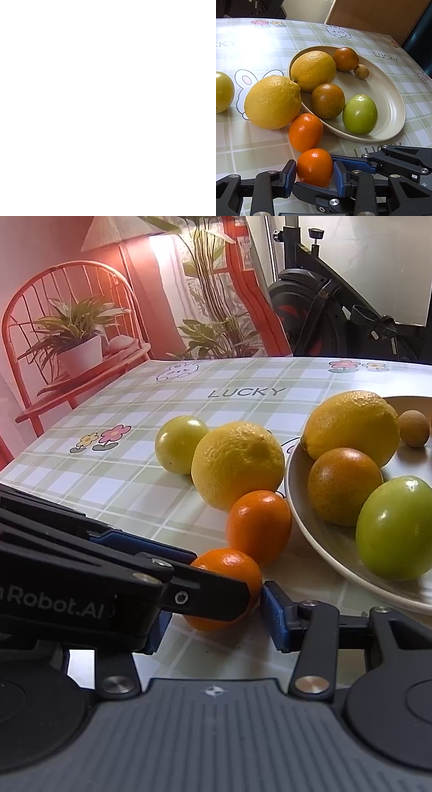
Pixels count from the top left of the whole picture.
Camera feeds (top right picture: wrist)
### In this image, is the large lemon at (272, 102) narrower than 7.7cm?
Yes

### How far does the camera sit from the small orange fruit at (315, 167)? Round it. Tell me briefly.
Roughly 15cm from the viewpoint.

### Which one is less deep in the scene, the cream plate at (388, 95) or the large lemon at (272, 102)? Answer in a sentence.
That would be the large lemon.

